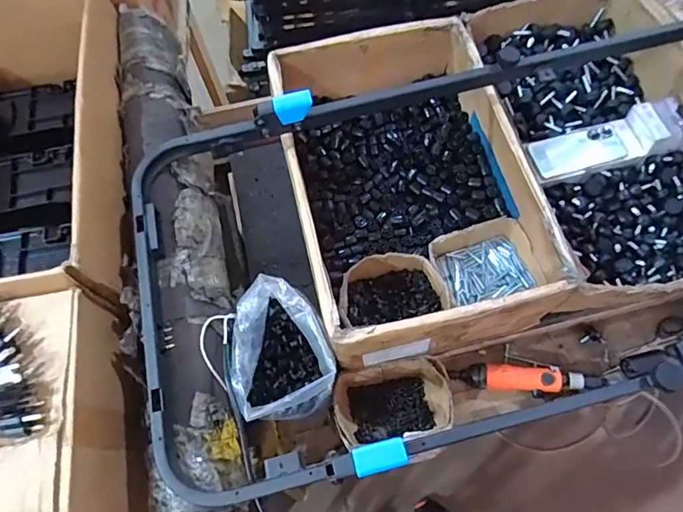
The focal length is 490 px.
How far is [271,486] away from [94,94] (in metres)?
0.619

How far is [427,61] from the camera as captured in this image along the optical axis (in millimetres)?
933

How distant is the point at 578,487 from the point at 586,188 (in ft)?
2.806

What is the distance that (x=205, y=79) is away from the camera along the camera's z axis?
1.415 m

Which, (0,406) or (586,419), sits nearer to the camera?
(0,406)

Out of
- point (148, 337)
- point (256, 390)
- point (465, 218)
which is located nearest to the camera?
point (148, 337)

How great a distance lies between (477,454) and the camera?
1322mm

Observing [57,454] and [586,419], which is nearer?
[57,454]

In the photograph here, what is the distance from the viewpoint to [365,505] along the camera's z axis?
132.2 centimetres

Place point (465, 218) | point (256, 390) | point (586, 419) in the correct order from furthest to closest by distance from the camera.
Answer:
point (586, 419) > point (465, 218) > point (256, 390)

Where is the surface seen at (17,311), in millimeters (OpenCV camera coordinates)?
(-389, 67, 600)

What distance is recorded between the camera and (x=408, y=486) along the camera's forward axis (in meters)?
1.322

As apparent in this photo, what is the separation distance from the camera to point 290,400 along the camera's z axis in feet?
2.088

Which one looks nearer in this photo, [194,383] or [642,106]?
[194,383]

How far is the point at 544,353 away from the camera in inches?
31.83

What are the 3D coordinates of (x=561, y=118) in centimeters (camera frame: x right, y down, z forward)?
(41.5, -25.9, 90.9)

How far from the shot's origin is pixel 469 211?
817mm

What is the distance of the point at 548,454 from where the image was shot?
1.275 m

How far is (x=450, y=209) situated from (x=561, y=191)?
0.617ft

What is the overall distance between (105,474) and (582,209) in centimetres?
80.4

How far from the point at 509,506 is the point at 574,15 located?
1.198 m

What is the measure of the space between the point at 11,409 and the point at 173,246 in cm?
26.1

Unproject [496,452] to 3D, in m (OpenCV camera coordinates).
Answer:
(0.424, 0.538, 1.313)
